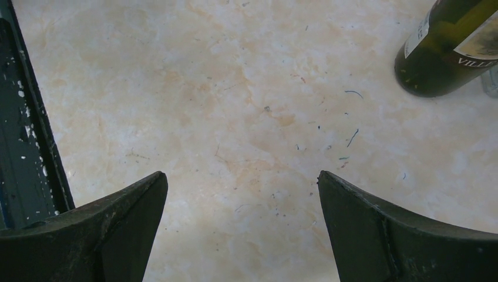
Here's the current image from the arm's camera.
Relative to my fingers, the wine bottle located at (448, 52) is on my right.
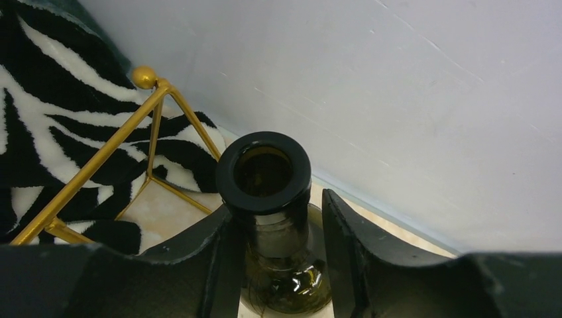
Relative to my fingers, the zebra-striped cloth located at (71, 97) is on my left.
